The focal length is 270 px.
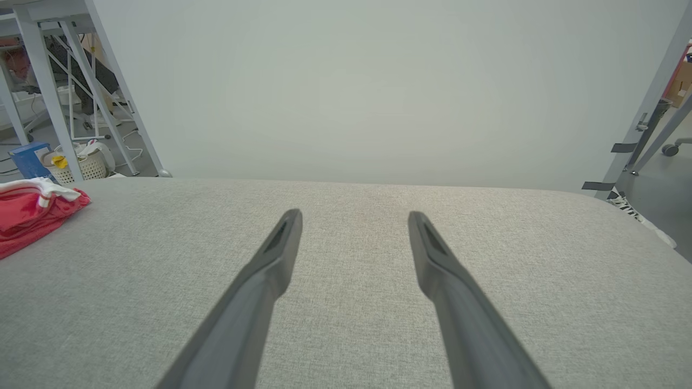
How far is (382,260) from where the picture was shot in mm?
281

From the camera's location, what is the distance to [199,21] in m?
0.53

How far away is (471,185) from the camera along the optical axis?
0.59 metres

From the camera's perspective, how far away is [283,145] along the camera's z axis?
63.6cm

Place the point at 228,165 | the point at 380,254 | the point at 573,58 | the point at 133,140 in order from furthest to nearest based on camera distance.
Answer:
the point at 133,140
the point at 228,165
the point at 573,58
the point at 380,254

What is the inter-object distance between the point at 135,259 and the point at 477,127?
0.58 meters

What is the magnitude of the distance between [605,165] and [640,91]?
14.2 cm

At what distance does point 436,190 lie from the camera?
40.3 cm

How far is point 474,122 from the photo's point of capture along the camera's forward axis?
0.51 metres

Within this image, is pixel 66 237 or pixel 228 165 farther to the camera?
pixel 228 165

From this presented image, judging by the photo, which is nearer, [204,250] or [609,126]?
[204,250]

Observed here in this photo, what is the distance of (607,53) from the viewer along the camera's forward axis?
0.41 m

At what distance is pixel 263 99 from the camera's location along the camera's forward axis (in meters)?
0.58

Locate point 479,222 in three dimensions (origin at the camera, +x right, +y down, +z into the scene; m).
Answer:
(0.171, 0.037, 0.334)

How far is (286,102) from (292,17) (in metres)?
0.16

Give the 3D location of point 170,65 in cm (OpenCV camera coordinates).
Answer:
(-39.2, -28.9, 59.0)

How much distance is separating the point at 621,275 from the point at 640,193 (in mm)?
1208
